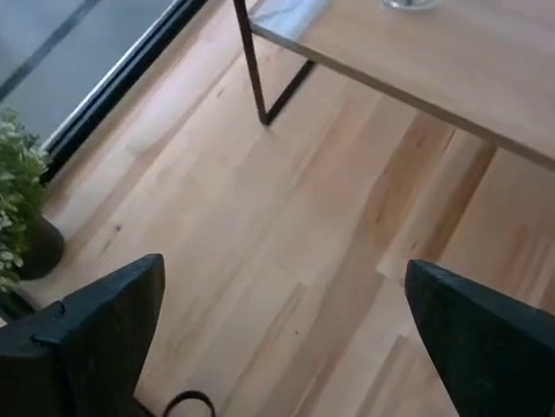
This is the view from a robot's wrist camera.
For this photo, is pixel (153, 92) or pixel (439, 364) closer to the camera? -> pixel (439, 364)
From this vantage point, how far off is pixel (47, 147) in cm? -> 42.1
Which is further off, pixel (393, 289) or pixel (487, 317)? -> pixel (393, 289)
Checking: how far is pixel (268, 26) from my camera right now in cm? -> 29.0
